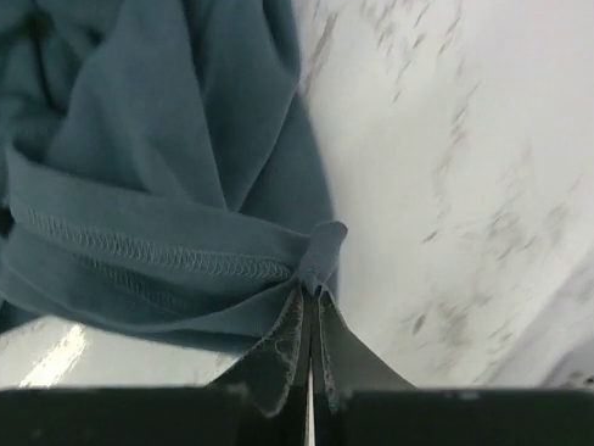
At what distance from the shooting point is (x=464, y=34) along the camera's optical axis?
0.894ft

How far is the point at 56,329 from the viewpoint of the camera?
22.8 cm

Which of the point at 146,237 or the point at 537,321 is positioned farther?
the point at 537,321

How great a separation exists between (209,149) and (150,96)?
0.028m

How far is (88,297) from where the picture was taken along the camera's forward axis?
0.536 ft

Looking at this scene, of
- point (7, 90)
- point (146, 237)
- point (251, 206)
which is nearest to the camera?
point (146, 237)

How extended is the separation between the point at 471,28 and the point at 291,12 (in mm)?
113

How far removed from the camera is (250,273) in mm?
157

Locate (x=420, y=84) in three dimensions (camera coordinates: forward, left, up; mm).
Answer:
(268, -70, 78)

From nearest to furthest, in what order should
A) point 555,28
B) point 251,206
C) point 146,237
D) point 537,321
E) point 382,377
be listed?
point 382,377 < point 146,237 < point 251,206 < point 555,28 < point 537,321

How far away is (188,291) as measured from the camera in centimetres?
16.6

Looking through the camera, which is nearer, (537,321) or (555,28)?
(555,28)

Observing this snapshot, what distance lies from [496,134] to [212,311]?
213mm

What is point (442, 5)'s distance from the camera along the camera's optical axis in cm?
26.5

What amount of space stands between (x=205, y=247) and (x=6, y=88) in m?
0.116

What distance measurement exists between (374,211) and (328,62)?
8.5cm

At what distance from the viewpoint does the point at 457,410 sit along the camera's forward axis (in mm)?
32

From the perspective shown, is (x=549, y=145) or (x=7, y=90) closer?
(x=7, y=90)

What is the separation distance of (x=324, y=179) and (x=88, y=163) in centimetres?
11.8

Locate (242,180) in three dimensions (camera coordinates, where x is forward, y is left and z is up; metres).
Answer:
(0.218, 0.024, 0.019)

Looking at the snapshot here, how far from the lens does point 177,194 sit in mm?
169

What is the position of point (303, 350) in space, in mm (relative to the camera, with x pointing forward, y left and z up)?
(95, -1, -26)

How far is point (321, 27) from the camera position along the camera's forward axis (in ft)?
0.805
